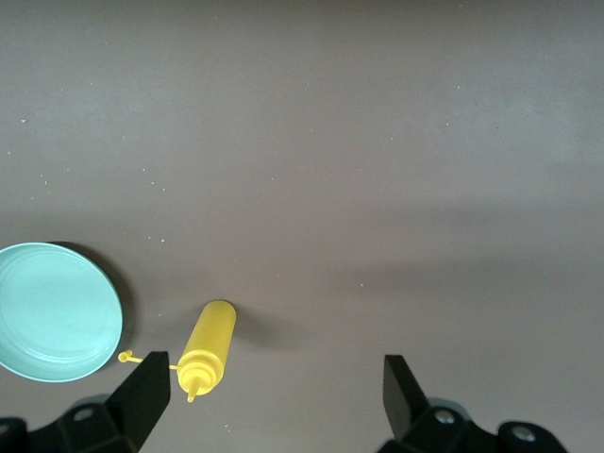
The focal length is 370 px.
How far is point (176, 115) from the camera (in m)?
0.455
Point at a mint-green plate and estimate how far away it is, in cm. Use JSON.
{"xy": [59, 302], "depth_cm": 49.6}
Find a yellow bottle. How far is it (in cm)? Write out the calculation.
Position in the image: (200, 368)
Edges: (188, 342), (226, 360)
Span in the image = √((226 - 188)² + (360 - 342)²) = 42 px
Actual span ≈ 4.5 cm
Depth = focal length · actual span / span in the image = 370 · 4.5 / 42 = 39.6 cm
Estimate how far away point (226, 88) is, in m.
0.449
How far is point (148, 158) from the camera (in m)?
0.465
